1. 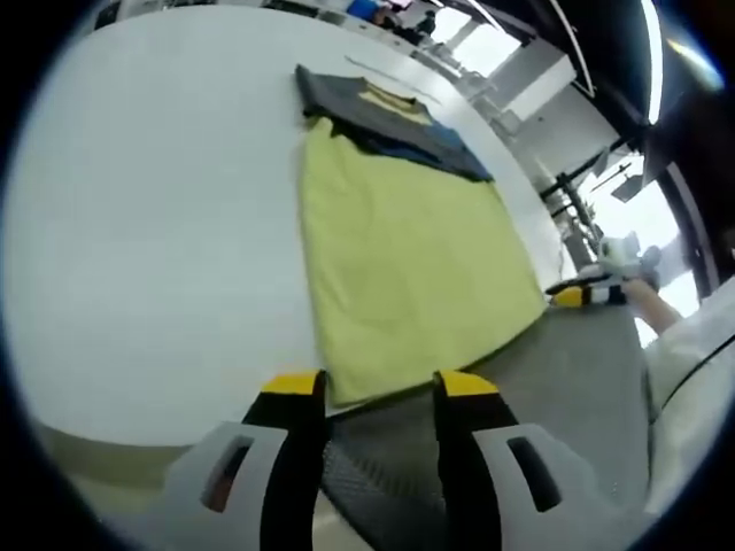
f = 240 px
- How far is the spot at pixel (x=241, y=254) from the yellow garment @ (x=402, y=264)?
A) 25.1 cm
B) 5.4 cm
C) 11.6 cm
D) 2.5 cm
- C)
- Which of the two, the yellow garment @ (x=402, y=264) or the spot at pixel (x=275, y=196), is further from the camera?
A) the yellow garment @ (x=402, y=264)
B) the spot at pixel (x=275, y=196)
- A)
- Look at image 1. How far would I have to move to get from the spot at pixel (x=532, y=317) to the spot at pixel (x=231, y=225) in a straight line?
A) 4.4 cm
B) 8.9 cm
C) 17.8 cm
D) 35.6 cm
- D)
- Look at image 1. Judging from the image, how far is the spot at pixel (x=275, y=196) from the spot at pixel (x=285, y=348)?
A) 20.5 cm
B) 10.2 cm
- B)
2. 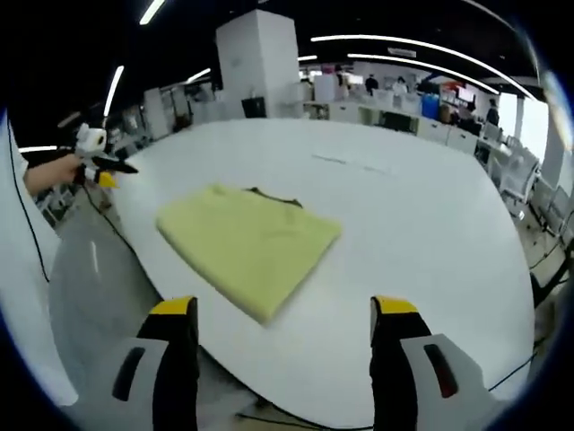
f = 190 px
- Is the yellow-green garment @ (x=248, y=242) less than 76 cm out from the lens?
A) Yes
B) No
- A)
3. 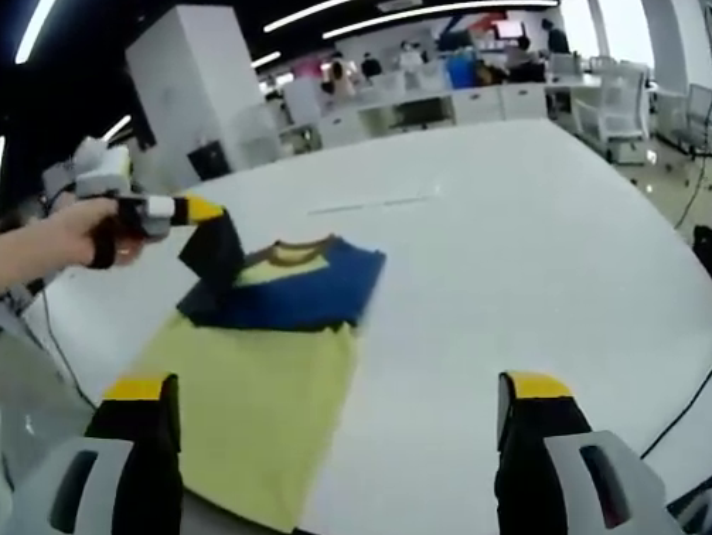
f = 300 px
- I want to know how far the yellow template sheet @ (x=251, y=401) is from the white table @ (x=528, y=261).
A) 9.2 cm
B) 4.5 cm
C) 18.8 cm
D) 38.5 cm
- D)
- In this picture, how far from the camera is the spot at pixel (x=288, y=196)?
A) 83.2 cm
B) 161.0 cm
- A)
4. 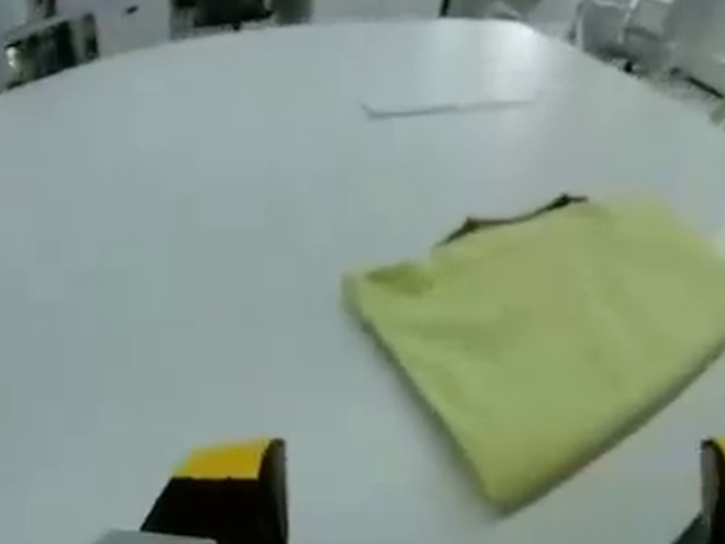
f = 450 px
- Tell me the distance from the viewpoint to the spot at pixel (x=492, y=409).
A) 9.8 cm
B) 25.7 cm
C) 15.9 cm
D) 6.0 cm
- B)
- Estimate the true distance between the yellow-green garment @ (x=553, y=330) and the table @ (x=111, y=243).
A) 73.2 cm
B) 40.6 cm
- B)
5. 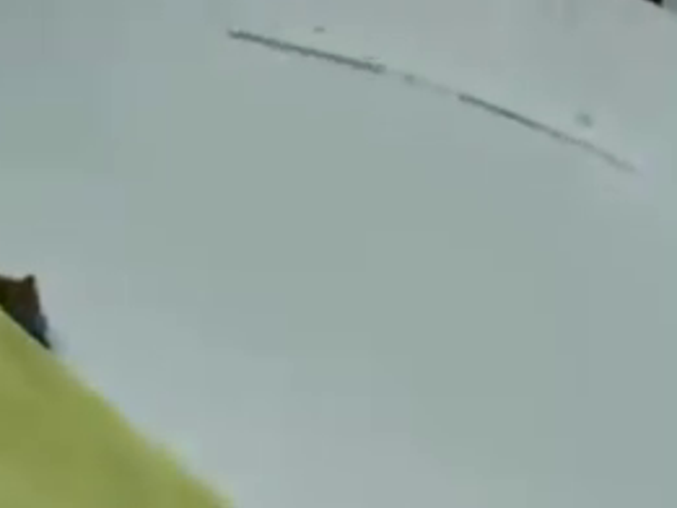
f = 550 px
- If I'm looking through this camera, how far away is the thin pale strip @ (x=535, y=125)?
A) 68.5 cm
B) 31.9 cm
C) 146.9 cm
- B)
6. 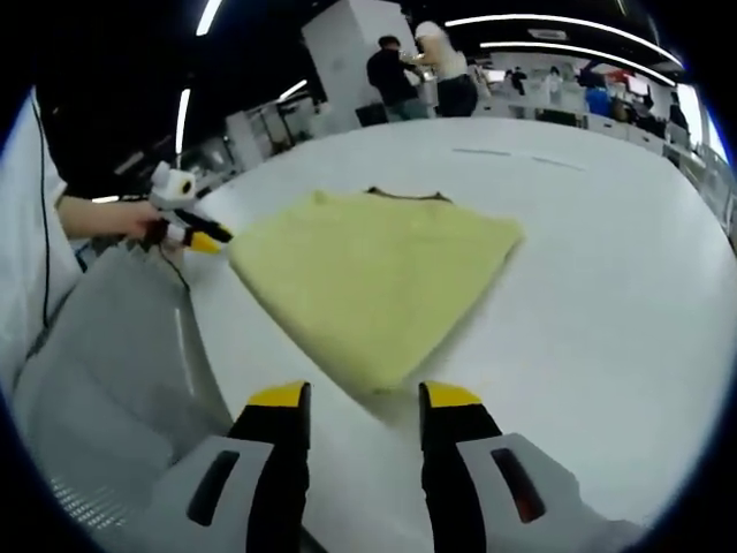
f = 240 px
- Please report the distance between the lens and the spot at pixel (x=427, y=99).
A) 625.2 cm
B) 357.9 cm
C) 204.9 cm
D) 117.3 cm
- C)
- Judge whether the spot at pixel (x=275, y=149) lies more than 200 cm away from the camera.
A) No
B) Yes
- B)
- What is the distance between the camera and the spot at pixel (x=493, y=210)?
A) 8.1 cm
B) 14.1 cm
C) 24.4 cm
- C)
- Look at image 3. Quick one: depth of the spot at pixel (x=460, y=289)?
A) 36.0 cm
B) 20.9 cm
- A)
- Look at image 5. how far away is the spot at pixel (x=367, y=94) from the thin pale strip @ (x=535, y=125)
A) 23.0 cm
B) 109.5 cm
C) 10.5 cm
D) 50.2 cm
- C)
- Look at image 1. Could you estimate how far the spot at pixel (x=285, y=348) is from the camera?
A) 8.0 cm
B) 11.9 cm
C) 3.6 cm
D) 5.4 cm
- B)
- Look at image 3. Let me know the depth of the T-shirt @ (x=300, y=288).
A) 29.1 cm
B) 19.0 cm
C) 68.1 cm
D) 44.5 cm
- D)
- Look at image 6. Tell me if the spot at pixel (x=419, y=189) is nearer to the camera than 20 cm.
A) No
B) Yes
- A)
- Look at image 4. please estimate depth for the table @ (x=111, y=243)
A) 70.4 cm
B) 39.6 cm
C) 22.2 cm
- B)
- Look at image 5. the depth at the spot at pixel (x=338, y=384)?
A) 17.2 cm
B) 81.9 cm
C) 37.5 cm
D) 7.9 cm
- A)
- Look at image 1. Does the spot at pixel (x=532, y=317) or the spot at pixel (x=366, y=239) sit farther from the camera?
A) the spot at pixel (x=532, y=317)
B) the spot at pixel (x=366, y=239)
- A)
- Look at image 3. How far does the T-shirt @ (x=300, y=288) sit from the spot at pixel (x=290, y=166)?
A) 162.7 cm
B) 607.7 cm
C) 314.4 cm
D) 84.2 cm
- D)
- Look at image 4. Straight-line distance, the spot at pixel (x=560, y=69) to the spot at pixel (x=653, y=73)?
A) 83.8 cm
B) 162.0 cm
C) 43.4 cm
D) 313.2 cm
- D)
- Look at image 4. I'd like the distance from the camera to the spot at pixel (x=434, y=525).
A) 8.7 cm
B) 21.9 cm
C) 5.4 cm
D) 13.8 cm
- B)
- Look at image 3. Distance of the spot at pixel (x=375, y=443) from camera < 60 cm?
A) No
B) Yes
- B)
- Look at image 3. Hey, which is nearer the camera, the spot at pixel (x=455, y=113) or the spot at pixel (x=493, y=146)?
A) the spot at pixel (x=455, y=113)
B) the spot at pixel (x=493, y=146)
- B)
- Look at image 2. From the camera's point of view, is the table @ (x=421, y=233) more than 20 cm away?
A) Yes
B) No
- A)
